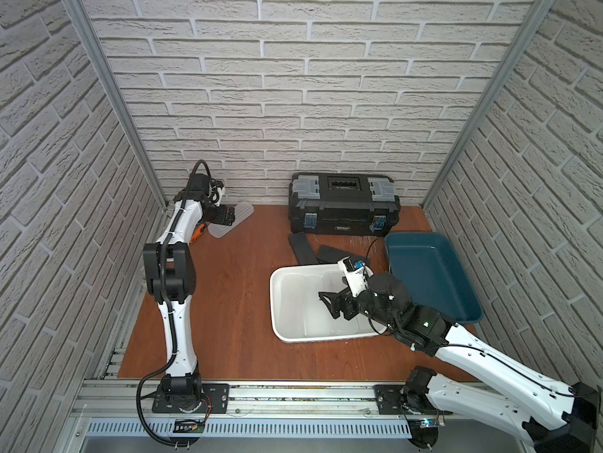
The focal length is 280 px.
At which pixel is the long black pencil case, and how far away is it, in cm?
(304, 255), 104.3 cm
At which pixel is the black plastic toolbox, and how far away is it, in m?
(326, 203), 0.994 m
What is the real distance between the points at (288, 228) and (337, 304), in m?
0.518
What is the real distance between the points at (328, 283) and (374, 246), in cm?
28.2
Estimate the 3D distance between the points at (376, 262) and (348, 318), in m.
0.444
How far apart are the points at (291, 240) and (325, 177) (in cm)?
28.1
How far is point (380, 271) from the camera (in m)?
1.023
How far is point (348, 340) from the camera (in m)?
0.861
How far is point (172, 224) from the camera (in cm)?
64.3
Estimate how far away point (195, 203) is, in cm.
73.0
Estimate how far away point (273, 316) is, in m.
0.839
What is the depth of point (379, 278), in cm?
57.4
